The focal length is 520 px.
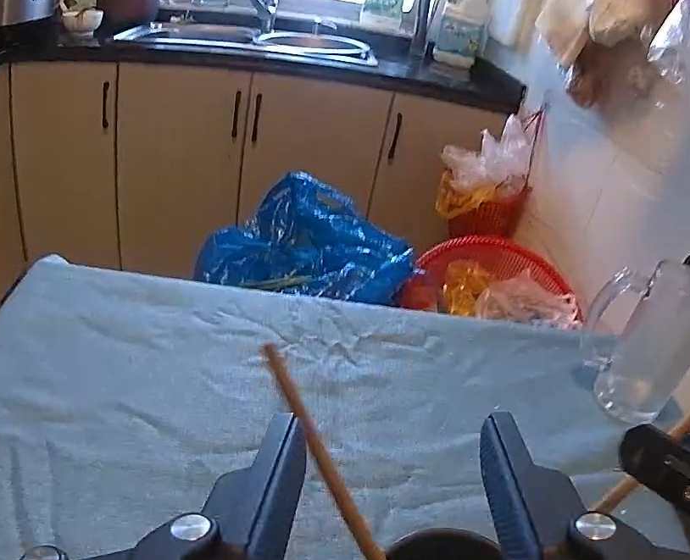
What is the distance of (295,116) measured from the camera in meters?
1.310

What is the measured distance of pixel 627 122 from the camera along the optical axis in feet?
2.658

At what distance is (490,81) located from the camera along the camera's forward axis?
145.7cm

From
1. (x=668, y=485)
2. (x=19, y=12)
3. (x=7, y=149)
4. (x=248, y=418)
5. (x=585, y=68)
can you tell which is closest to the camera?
(x=668, y=485)

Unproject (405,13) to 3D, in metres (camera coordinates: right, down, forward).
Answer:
(0.196, -0.945, 1.666)

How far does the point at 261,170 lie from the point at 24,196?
0.774 m

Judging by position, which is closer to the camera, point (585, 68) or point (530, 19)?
point (585, 68)

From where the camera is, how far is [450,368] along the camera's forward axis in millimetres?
479

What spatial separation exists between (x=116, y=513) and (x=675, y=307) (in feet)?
1.542

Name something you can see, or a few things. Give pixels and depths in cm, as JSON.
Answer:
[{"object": "blue cloth", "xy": [103, 407], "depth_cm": 36.7}]

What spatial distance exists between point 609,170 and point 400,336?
0.622 meters

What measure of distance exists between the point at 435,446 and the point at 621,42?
2.605 feet

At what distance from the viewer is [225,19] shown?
1611mm

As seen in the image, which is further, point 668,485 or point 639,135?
point 639,135

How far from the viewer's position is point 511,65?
1.366 meters

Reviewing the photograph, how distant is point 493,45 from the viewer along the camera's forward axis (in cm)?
150.0

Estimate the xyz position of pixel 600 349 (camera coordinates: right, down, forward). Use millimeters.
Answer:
(264, 72, 493)

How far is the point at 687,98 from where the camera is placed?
20.57 inches
